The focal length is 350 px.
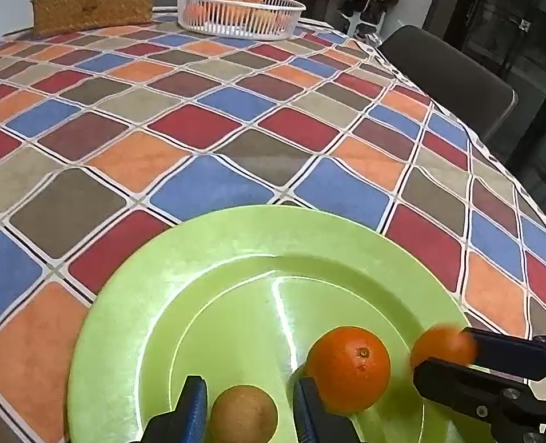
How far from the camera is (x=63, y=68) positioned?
0.41 meters

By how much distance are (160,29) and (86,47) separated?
0.16 metres

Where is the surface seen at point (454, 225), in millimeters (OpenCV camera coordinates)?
(167, -4, 295)

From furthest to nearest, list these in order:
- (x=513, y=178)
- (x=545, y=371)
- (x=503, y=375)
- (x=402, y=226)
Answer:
(x=513, y=178) → (x=402, y=226) → (x=503, y=375) → (x=545, y=371)

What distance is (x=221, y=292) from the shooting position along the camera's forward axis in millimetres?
180

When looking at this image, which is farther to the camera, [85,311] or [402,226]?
[402,226]

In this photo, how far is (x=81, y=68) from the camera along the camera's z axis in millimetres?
403

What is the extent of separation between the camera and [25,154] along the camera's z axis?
25.2 cm

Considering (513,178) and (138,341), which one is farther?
(513,178)

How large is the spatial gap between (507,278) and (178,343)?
0.914ft

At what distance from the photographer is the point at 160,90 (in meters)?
0.36

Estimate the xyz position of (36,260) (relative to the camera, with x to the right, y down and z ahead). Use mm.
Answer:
(-143, 17, 179)

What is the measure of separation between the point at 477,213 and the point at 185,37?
529 millimetres

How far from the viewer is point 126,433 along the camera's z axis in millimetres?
112

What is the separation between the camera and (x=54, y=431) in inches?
4.50

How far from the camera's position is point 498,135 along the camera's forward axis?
4.308 ft

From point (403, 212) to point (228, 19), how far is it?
0.51 m

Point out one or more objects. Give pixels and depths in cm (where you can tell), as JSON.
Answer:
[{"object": "white basket", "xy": [240, 13], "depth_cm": 56.6}, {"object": "green plate", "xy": [140, 367], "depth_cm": 13.5}, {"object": "loose orange", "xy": [349, 370], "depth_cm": 13.4}, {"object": "worktop", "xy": [37, 276], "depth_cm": 17.1}, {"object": "woven box", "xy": [91, 13]}, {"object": "tan fruit", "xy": [244, 418], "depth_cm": 10.5}]
